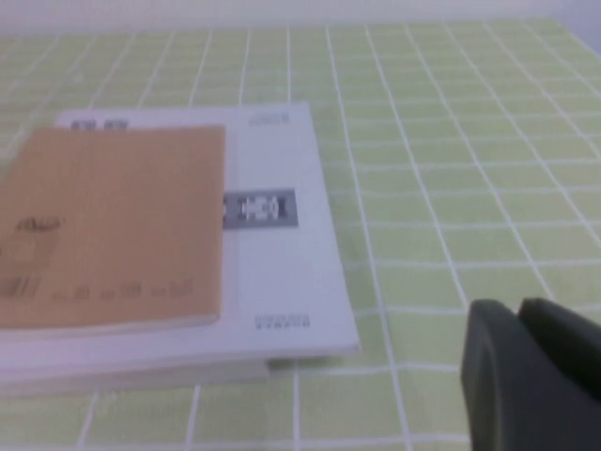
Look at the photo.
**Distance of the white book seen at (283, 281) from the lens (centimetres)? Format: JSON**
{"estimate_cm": 30.7}

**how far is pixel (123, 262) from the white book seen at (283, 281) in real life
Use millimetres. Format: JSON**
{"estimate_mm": 88}

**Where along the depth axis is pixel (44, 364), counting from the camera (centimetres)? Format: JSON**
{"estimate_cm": 26.4}

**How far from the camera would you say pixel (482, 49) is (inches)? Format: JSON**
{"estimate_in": 24.7}

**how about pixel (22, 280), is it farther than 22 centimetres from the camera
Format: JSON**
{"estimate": true}

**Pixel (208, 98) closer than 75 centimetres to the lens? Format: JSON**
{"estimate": true}

